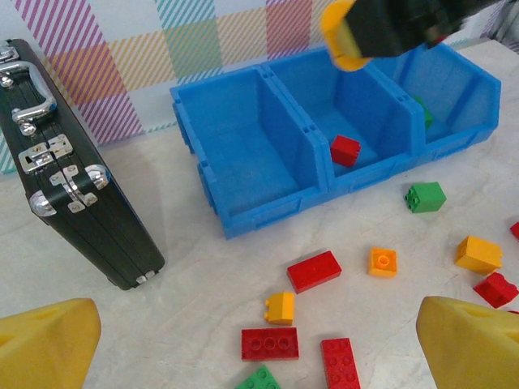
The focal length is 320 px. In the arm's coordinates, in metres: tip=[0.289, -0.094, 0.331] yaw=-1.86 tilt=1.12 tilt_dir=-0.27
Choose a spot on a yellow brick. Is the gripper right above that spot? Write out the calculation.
Yellow brick: at (280, 304)
Where the gripper would land: below the picture
Offset right in the picture ≈ 0.019 m
Offset up in the picture ≈ 0.102 m
Picture right, in the arm's axes = (cos(yaw), sin(yaw)) = (cos(-1.86), sin(-1.86)) = (-0.285, -0.958)
Picture up, in the arm's axes = (-sin(yaw), cos(yaw)) = (0.958, -0.285)
Move = offset right × picture right + offset up × picture up = 0.019 × (-0.285, -0.958) + 0.102 × (0.958, -0.285) = (0.092, -0.047) m
Target = tip + move = (0.289, -0.094) + (0.092, -0.047) = (0.381, -0.141) m
Length of the move = √(0.092² + (-0.047)²) = 0.103 m
Lined up (within 0.02 m)? 0.103 ≥ 0.02, so no
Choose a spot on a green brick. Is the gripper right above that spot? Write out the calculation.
Green brick: at (424, 198)
Where the gripper would land: below the picture
Offset right in the picture ≈ 0.231 m
Offset up in the picture ≈ 0.245 m
Picture right, in the arm's axes = (cos(yaw), sin(yaw)) = (cos(-1.86), sin(-1.86)) = (-0.285, -0.958)
Picture up, in the arm's axes = (-sin(yaw), cos(yaw)) = (0.958, -0.285)
Move = offset right × picture right + offset up × picture up = 0.231 × (-0.285, -0.958) + 0.245 × (0.958, -0.285) = (0.169, -0.291) m
Target = tip + move = (0.289, -0.094) + (0.169, -0.291) = (0.458, -0.385) m
Length of the move = √(0.169² + (-0.291)²) = 0.337 m
Lined up (within 0.02 m)? 0.337 ≥ 0.02, so no
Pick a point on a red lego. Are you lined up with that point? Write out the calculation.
Red lego: at (319, 269)
Where the gripper would land: below the picture
Offset right in the picture ≈ 0.072 m
Offset up in the picture ≈ 0.148 m
Picture right, in the arm's axes = (cos(yaw), sin(yaw)) = (cos(-1.86), sin(-1.86)) = (-0.285, -0.958)
Picture up, in the arm's axes = (-sin(yaw), cos(yaw)) = (0.958, -0.285)
Move = offset right × picture right + offset up × picture up = 0.072 × (-0.285, -0.958) + 0.148 × (0.958, -0.285) = (0.121, -0.111) m
Target = tip + move = (0.289, -0.094) + (0.121, -0.111) = (0.410, -0.205) m
Length of the move = √(0.121² + (-0.111)²) = 0.164 m
Lined up (within 0.02 m)? 0.164 ≥ 0.02, so no
